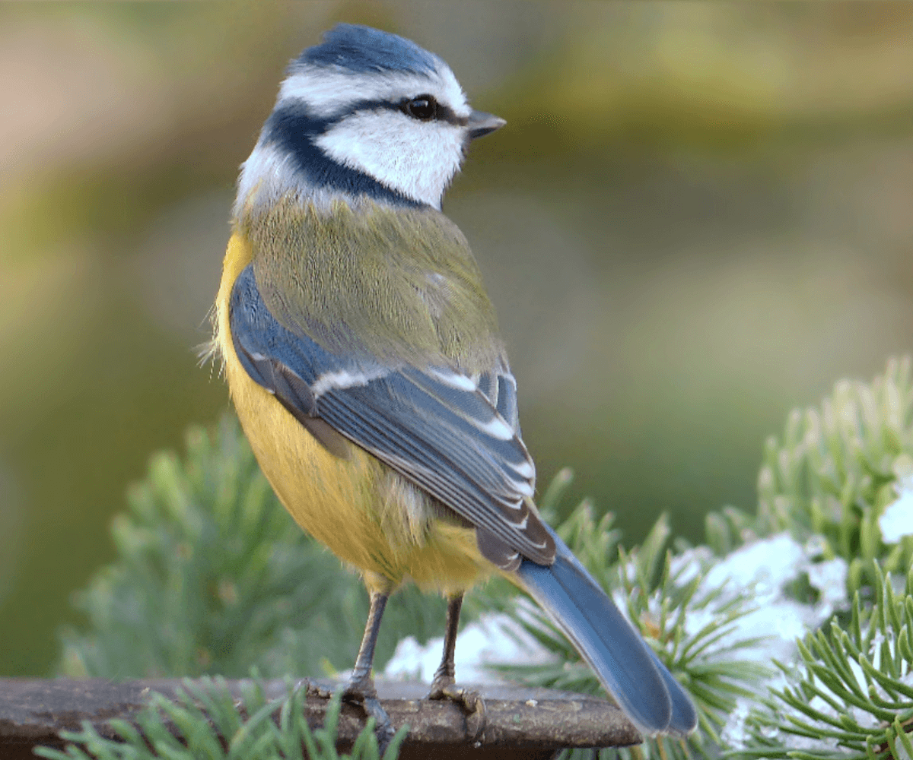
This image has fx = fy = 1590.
### If I'm looking through this camera, how far away is the bird in centimeters?
It's roughly 22.1 cm from the lens.

### How far should the jaws open to grab the bird in centimeters?
Somewhere near 3.8 cm.

### Work out how long the bird is. Use centimeters.
Roughly 10.6 cm.

